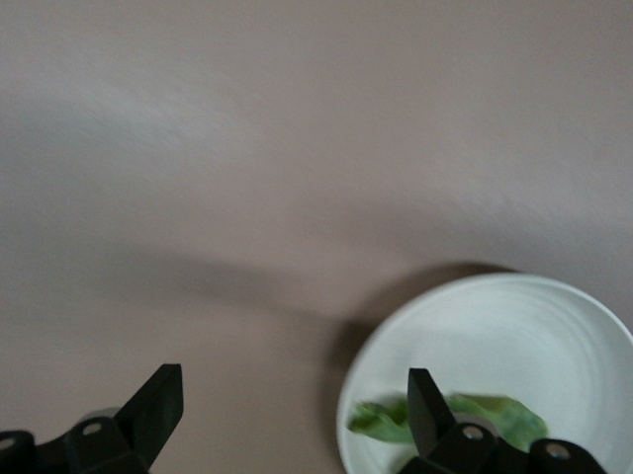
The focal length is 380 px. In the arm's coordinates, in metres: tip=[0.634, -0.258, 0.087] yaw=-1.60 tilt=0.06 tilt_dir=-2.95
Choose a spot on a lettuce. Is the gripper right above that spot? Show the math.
Lettuce: pixel (381, 420)
Where the gripper would land: (302, 314)
Error right in the picture ≈ 0.050 m
Error up in the picture ≈ -0.069 m
Picture right, in the arm's axes = (cos(yaw), sin(yaw)) = (cos(-1.60), sin(-1.60)) = (-0.029, -1.000)
Picture up, in the arm's axes = (-sin(yaw), cos(yaw)) = (1.000, -0.029)
Move = error right × picture right + error up × picture up = 0.050 × (-0.029, -1.000) + (-0.069) × (1.000, -0.029) = (-0.070, -0.048) m
New position = tip + move = (0.634, -0.258) + (-0.070, -0.048) = (0.564, -0.306) m
Length of the move = √((-0.070)² + (-0.048)²) = 0.085 m
Lined up (within 0.02 m)? 0.085 ≥ 0.02, so no
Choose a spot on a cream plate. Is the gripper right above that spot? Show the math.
Cream plate: pixel (514, 326)
Where the gripper would land: (302, 314)
Error right in the picture ≈ 0.140 m
Error up in the picture ≈ -0.010 m
Picture right, in the arm's axes = (cos(yaw), sin(yaw)) = (cos(-1.60), sin(-1.60)) = (-0.029, -1.000)
Picture up, in the arm's axes = (-sin(yaw), cos(yaw)) = (1.000, -0.029)
Move = error right × picture right + error up × picture up = 0.140 × (-0.029, -1.000) + (-0.010) × (1.000, -0.029) = (-0.014, -0.140) m
New position = tip + move = (0.634, -0.258) + (-0.014, -0.140) = (0.620, -0.398) m
Length of the move = √((-0.014)² + (-0.140)²) = 0.141 m
Lined up (within 0.02 m)? 0.141 ≥ 0.02, so no
